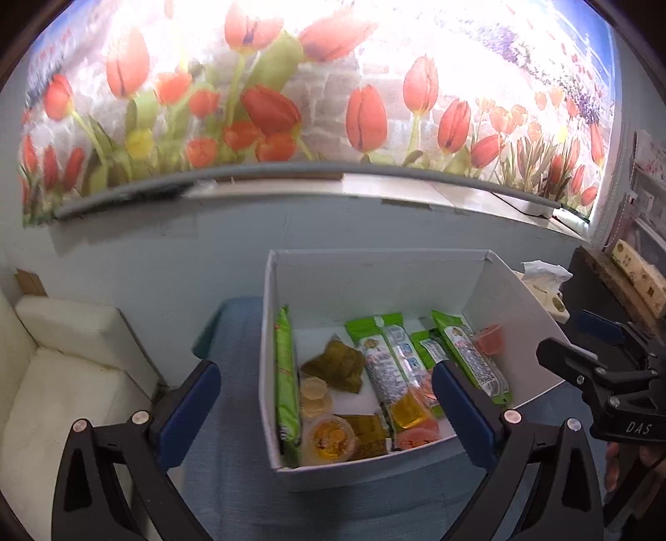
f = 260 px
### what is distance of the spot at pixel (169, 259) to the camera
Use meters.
about 0.427 meters

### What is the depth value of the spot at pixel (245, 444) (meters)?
about 0.207 meters

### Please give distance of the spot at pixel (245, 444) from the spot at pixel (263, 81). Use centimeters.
about 41.9 centimeters

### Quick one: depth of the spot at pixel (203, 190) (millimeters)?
about 381 millimeters

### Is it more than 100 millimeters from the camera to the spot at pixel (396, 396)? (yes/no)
yes

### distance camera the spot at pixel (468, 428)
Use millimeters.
about 72 millimeters

